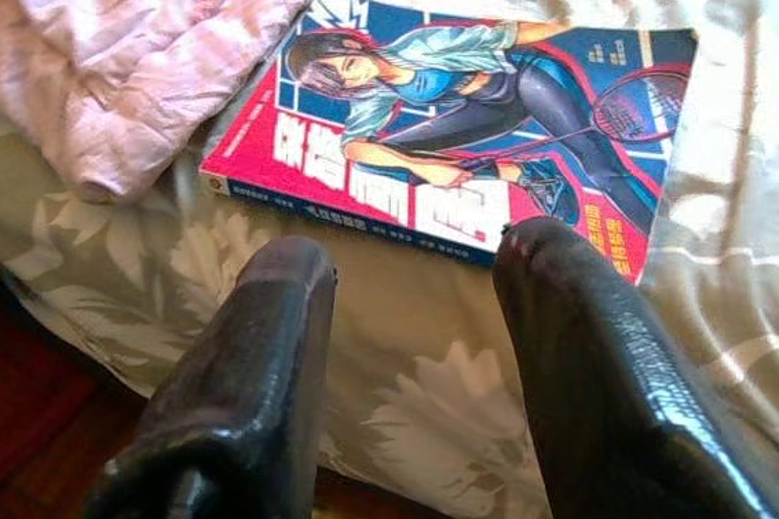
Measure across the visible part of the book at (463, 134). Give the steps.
Physical size ~ 21.5 cm
Endpoints: (240, 109), (669, 157)
Size in pixels = sqrt((669 - 240)**2 + (157 - 109)**2) = 432 px
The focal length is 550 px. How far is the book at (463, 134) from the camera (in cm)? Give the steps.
Depth = focal length * physical size / size in pixels = 550 * 21.5 / 432 = 27.4 cm
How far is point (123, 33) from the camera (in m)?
0.290
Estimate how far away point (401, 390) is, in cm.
28.5
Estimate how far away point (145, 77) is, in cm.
28.0
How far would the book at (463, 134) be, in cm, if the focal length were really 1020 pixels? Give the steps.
Depth = focal length * physical size / size in pixels = 1020 * 21.5 / 432 = 50.8 cm
